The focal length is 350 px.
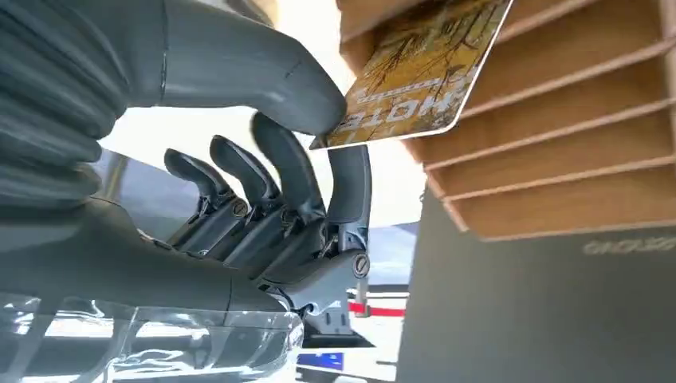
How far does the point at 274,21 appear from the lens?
0.25 metres

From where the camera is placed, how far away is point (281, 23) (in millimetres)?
252
